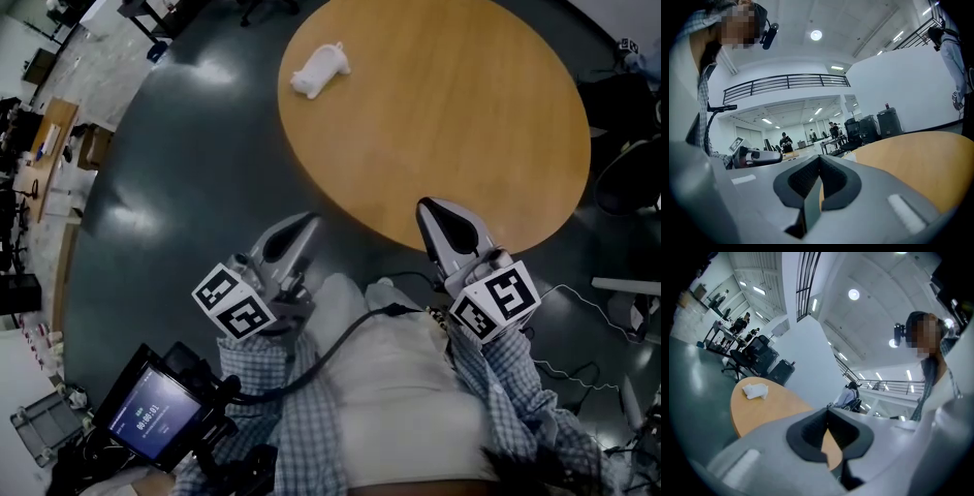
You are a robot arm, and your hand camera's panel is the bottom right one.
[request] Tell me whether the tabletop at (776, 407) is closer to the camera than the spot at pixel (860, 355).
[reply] yes
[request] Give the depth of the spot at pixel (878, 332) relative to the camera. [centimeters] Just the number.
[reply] 333.6
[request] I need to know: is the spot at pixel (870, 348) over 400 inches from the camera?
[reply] no
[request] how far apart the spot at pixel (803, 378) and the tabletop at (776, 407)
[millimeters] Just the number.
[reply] 2365
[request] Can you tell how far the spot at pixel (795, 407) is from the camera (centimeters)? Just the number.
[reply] 60.3
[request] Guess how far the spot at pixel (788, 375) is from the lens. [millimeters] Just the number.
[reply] 2070
